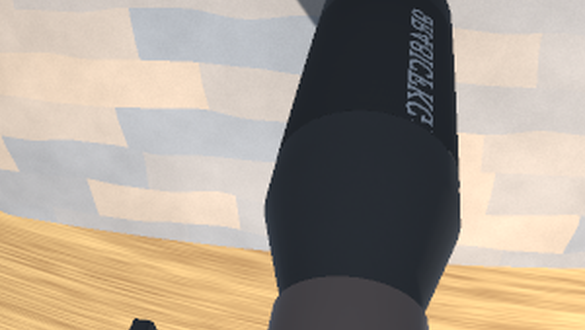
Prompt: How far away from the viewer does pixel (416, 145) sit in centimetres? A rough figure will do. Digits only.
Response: 13

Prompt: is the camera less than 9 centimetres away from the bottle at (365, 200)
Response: no

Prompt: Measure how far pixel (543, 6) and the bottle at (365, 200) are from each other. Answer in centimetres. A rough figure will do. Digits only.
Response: 11

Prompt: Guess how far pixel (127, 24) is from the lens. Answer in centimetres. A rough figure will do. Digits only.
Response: 22

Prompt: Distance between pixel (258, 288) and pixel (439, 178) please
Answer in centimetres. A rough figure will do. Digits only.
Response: 20

